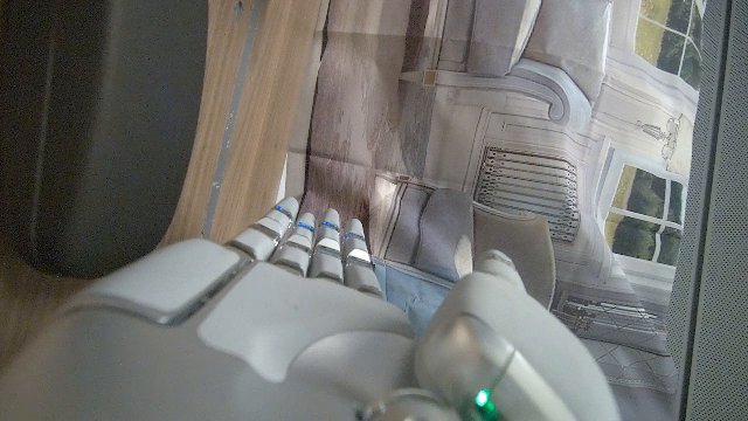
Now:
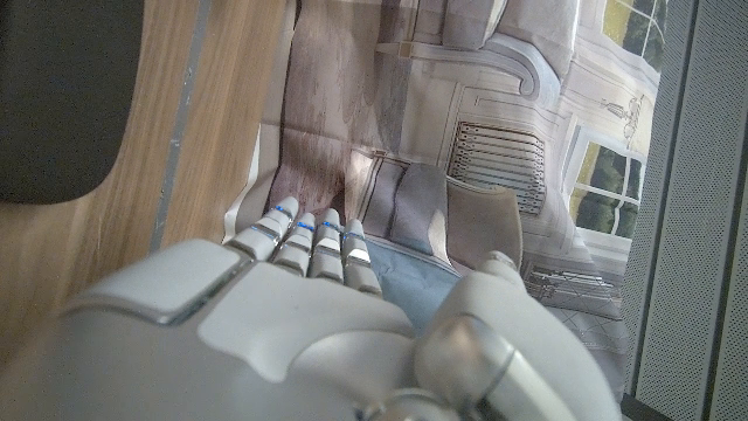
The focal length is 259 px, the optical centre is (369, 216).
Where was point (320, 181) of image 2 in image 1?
[345, 208]
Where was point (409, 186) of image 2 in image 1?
[434, 211]
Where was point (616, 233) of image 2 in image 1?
[658, 260]
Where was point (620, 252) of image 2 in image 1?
[662, 280]
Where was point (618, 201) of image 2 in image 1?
[659, 226]
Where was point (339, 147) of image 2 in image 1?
[363, 174]
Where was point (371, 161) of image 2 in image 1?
[395, 187]
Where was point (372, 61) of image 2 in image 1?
[396, 89]
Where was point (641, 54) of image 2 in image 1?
[677, 73]
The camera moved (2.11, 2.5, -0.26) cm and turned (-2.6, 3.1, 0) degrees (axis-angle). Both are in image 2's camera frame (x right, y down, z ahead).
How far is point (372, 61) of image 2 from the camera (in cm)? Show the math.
In image 1: (396, 89)
Lens distortion: small, but non-square pixels can throw off triangulation
Estimated depth ≈ 51.4 cm
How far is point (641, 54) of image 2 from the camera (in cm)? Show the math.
In image 1: (677, 73)
Lens distortion: small, but non-square pixels can throw off triangulation
Estimated depth ≈ 55.6 cm
